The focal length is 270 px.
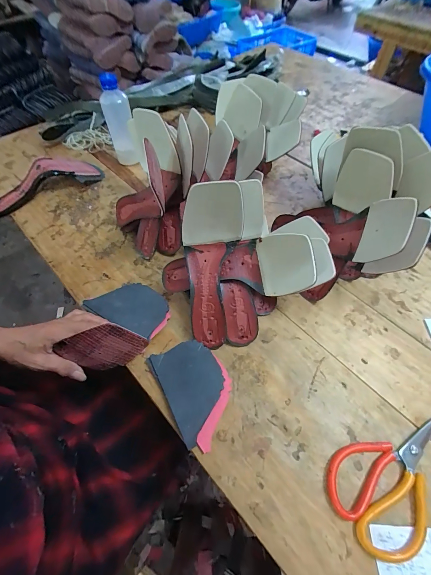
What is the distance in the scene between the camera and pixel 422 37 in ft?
5.219

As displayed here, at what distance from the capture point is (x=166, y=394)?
36.7 cm

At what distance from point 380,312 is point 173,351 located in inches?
13.66

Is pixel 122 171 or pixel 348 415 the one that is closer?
pixel 348 415

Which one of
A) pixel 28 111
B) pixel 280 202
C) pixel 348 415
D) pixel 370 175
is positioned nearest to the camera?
pixel 348 415

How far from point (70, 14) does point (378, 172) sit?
204.2 cm

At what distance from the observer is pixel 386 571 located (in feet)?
0.948

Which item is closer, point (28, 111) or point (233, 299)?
point (233, 299)

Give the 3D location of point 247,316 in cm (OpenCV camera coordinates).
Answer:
(4.9, 4.4, 41.3)

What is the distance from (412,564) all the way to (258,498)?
0.171 m

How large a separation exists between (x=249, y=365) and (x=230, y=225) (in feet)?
0.672

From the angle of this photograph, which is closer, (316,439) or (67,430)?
(316,439)

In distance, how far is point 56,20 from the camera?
162.1cm

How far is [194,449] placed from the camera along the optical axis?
340 millimetres

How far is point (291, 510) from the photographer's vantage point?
1.025ft

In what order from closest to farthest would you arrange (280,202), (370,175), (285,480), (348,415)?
(285,480) < (348,415) < (370,175) < (280,202)

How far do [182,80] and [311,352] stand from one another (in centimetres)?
88.5

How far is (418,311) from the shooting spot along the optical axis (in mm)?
461

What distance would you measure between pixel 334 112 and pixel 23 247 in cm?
149.3

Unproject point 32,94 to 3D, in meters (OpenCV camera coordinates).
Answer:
(-1.037, -1.094, 1.542)

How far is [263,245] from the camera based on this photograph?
1.275 ft

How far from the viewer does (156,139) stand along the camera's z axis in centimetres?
42.4

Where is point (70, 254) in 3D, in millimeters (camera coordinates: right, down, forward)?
(-270, -62, 507)
